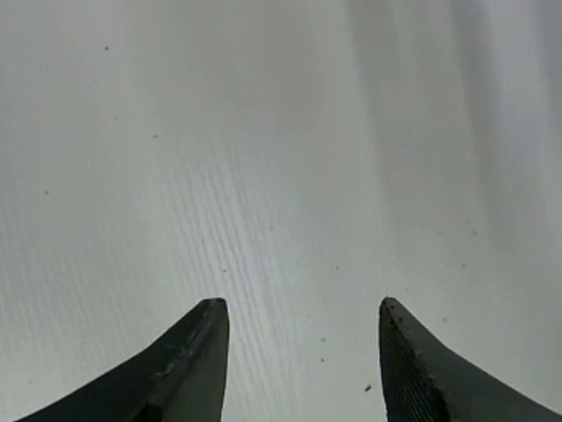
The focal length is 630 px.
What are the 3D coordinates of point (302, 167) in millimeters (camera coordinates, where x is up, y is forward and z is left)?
(25, 360, -13)

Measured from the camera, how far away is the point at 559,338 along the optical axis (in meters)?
0.457

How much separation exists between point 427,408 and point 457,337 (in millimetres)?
342

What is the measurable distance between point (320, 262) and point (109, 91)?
0.148 metres

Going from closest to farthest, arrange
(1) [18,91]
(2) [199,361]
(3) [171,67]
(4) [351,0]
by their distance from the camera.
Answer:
(2) [199,361]
(1) [18,91]
(3) [171,67]
(4) [351,0]

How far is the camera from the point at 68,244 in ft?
0.985

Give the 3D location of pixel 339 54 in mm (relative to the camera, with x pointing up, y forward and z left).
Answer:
(92, 374, -35)

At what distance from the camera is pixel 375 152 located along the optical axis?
1.258 feet

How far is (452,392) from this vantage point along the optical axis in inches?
3.45

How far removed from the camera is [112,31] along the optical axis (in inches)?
12.30

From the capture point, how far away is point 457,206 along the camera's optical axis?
16.27 inches

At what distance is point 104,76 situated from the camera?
310 millimetres

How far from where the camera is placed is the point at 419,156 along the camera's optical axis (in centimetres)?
39.9

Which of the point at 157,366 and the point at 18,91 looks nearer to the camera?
the point at 157,366

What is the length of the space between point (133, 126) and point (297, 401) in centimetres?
17.6

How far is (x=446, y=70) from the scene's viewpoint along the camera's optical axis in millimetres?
411

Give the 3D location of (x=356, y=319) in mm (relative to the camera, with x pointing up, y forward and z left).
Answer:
(-65, 374, -45)

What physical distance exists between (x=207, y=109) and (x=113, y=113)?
0.161 feet

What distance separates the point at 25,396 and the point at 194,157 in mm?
141

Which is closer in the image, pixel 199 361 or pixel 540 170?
pixel 199 361

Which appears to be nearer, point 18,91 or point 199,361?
point 199,361

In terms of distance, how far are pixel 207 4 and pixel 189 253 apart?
0.131 metres

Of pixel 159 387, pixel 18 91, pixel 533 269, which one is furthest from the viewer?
pixel 533 269
